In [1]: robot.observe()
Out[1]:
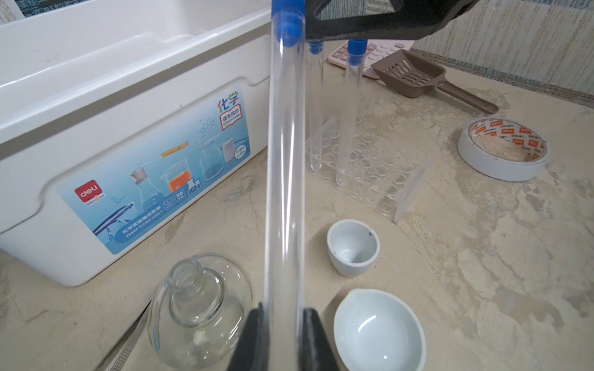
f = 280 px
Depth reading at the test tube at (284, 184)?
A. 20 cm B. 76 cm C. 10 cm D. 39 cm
C
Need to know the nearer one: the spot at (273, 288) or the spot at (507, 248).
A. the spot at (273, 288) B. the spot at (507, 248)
A
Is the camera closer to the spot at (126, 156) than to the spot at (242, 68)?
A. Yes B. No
A
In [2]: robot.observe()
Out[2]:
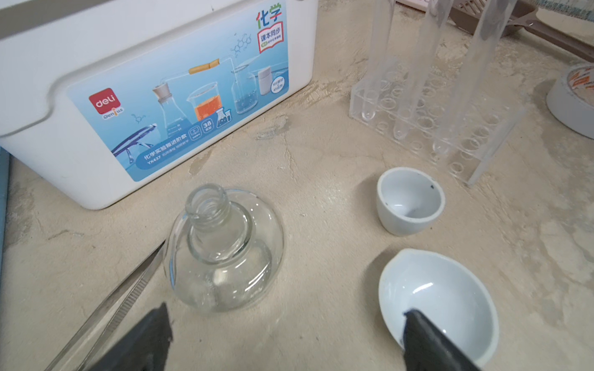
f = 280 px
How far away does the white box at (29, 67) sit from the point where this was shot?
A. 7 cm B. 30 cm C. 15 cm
C
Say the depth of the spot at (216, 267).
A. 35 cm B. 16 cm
B
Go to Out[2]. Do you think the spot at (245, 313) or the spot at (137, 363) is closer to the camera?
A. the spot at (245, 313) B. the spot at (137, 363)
B
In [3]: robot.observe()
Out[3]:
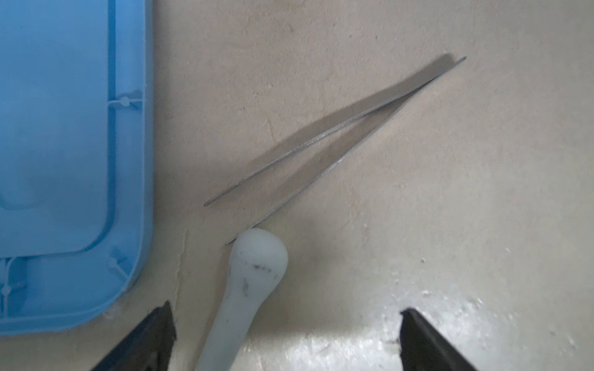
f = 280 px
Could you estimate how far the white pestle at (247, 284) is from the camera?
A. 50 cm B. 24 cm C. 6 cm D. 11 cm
D
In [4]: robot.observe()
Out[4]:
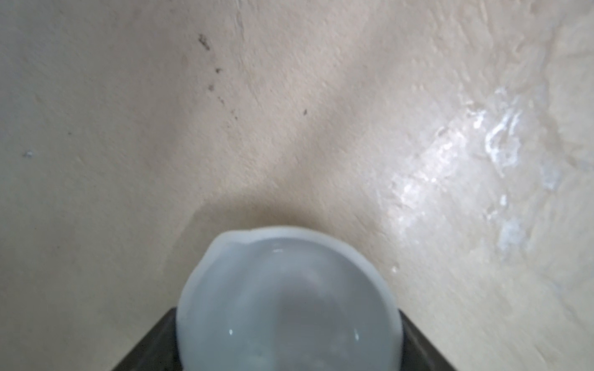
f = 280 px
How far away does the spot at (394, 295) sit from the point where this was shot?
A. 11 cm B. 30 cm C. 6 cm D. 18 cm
A
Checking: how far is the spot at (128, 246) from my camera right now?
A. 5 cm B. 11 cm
B
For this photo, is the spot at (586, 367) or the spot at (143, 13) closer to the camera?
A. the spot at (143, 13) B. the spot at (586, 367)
A
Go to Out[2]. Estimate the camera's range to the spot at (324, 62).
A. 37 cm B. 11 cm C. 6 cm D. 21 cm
A
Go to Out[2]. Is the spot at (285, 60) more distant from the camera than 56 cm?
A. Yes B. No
B
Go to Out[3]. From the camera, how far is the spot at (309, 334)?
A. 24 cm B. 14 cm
B
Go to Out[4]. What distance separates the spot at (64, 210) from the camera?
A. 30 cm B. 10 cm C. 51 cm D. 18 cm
B
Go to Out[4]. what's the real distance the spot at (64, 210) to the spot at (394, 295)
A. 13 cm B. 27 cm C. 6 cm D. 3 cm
A
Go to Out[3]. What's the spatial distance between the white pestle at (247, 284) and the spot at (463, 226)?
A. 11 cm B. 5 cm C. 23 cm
A
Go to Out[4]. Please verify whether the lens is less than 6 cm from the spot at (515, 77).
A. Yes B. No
B
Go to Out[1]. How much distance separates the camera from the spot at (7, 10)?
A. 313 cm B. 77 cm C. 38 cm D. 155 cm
C
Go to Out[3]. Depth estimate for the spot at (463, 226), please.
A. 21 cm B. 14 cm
B
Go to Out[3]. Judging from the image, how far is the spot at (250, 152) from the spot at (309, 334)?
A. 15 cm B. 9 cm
B
